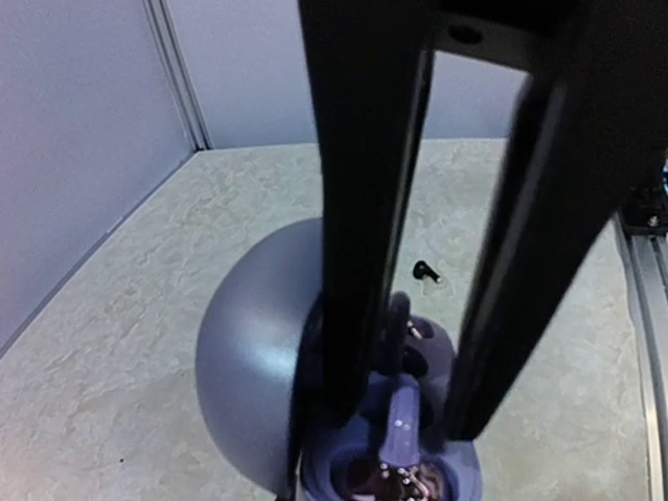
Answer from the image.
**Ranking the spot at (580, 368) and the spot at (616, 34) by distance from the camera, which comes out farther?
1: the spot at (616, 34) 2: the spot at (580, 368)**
2: the spot at (580, 368)

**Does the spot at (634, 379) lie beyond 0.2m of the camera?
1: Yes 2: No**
1: Yes

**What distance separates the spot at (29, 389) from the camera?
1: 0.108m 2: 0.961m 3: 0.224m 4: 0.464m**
4: 0.464m

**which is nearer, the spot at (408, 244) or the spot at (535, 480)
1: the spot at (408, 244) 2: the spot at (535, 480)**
2: the spot at (535, 480)

